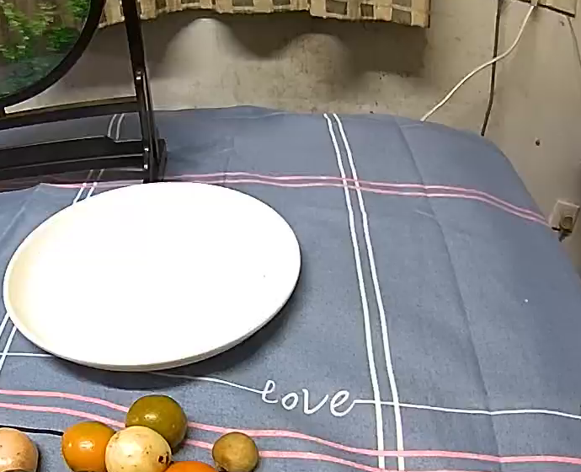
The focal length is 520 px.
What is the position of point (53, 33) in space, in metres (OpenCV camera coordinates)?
(-0.236, -0.234, 0.494)

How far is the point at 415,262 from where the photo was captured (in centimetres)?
47.5

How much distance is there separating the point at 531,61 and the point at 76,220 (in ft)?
3.68

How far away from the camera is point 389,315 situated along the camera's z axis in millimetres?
419

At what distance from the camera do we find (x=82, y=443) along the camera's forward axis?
0.28 m

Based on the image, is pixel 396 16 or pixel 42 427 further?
pixel 396 16

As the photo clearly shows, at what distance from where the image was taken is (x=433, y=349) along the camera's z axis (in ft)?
1.28

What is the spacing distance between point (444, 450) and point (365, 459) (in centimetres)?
5.6

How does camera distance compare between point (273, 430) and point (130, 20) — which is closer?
point (273, 430)

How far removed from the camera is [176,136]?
2.266 feet

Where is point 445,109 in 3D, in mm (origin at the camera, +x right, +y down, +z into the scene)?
(382, -313, 1189)

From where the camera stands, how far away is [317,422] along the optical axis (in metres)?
0.34

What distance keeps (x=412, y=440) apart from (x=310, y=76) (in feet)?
3.33

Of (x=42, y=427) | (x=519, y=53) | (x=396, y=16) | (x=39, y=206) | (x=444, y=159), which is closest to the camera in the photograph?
(x=42, y=427)

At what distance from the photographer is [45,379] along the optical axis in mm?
351

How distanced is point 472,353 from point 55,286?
1.190 ft

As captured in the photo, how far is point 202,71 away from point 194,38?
85 millimetres

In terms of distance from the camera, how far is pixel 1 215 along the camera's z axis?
53.8 cm

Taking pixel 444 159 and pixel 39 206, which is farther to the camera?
pixel 444 159

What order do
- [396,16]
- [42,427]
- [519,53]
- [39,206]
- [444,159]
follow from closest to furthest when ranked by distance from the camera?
[42,427], [39,206], [444,159], [396,16], [519,53]

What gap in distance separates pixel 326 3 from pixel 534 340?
763 mm

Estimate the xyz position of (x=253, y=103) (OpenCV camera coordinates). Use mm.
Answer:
(-78, -325, 1244)

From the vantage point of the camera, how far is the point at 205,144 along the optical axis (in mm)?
661
